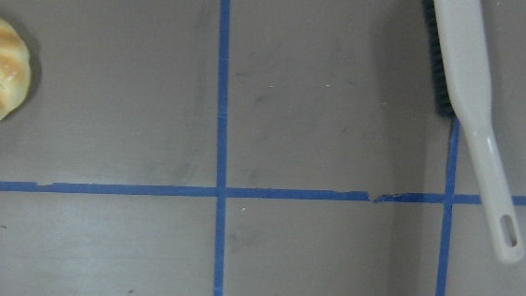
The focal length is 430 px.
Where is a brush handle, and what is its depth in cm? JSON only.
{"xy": [496, 199], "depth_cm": 37.7}
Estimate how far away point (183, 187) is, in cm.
44.7
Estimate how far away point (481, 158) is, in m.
0.386
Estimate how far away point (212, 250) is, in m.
0.456
